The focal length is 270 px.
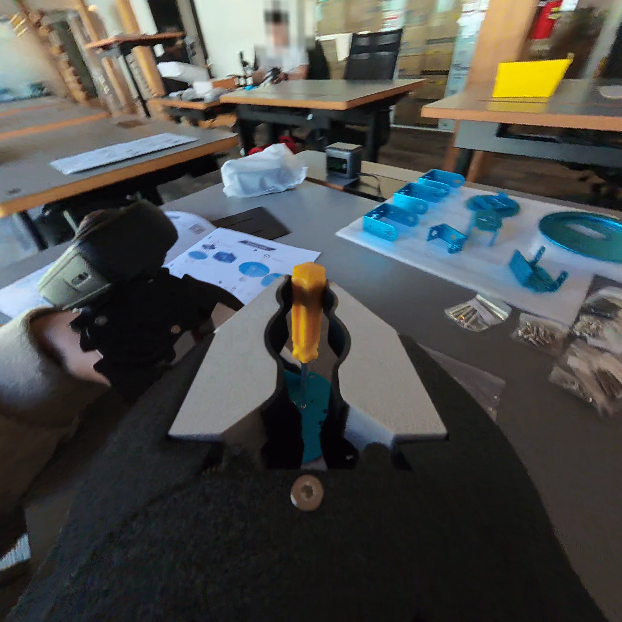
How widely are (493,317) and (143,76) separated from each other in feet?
15.804

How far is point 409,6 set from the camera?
3.101 meters

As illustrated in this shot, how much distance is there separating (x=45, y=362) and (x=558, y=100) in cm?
151.6

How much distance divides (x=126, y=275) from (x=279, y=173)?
1.691ft

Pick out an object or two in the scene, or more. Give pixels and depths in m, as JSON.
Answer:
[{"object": "yellow-handled screwdriver", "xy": [306, 318], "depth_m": 0.136}, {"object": "printed instruction sheet", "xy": [242, 260], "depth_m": 0.406}, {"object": "disc", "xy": [312, 414], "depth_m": 0.227}]

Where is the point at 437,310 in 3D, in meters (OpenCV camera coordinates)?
(0.144, -0.002, 0.301)

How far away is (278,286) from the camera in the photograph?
0.396 ft

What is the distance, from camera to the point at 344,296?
0.116m

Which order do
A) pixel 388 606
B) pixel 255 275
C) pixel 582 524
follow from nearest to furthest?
pixel 388 606 < pixel 582 524 < pixel 255 275

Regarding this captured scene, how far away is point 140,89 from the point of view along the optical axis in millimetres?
3847

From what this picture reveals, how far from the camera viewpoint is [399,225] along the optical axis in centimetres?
43.1

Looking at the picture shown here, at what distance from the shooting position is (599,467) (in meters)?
0.185

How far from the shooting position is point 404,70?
344.5 cm

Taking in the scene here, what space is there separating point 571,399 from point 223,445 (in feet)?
0.934

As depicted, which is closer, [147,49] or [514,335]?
[514,335]

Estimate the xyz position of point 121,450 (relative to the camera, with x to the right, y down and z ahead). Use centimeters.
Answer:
(-4.3, 3.1, 6.1)

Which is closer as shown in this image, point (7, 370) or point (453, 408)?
point (453, 408)

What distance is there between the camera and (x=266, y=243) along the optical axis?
1.420ft
